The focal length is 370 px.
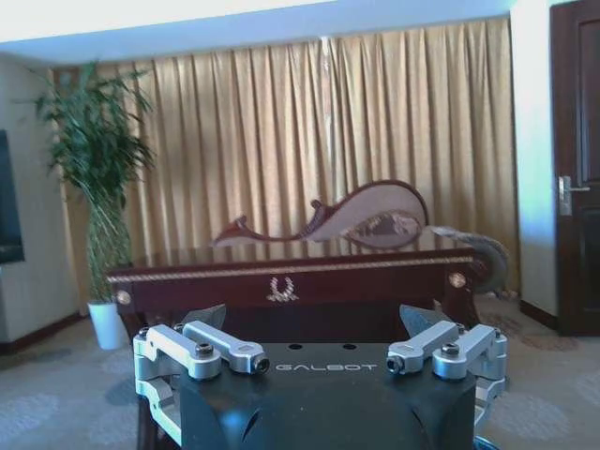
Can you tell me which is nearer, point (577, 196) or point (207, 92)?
point (577, 196)

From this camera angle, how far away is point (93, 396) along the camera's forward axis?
203.1cm

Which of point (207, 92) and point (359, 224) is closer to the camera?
point (359, 224)

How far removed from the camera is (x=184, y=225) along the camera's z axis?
3.402 m

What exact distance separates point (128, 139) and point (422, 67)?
8.137 ft

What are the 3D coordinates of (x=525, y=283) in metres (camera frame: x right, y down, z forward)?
(1.729, 0.426, 2.740)

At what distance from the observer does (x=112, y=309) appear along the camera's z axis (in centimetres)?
261.6

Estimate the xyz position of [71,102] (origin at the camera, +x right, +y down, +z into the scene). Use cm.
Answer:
(-160.6, -89.3, 260.3)

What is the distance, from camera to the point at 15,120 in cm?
292.1

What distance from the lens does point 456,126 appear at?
10.440ft

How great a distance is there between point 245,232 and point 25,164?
1.937m

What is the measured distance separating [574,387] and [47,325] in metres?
3.710

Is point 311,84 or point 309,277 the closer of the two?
point 309,277

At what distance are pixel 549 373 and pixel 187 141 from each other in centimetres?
311.8

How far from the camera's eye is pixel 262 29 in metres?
2.746

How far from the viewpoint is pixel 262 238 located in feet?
9.060

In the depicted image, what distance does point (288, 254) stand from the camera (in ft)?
4.086
